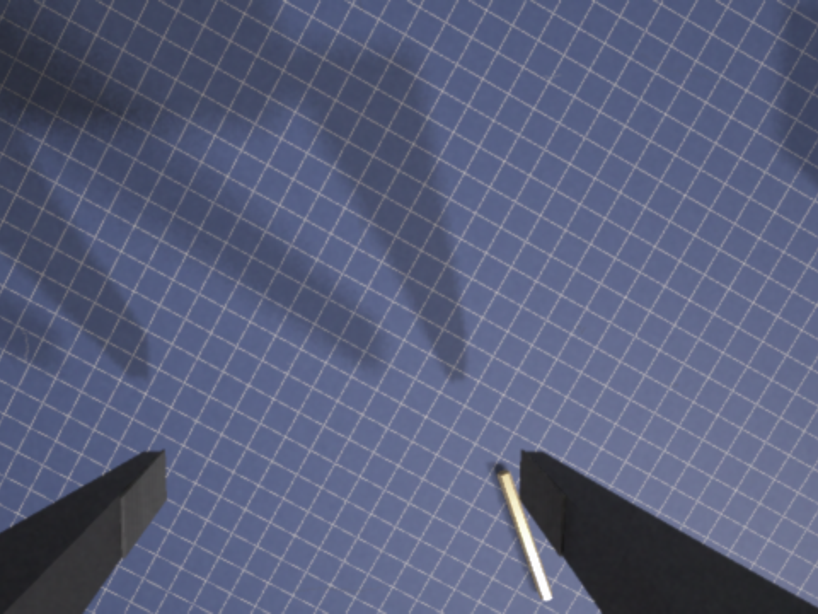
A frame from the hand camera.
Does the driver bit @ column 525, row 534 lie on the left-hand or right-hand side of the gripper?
right
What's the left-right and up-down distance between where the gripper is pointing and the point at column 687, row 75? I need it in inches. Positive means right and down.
[3.9, -4.1]
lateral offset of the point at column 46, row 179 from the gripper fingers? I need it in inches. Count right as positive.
-3.4
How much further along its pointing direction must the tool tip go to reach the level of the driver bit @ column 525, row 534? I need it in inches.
1.1
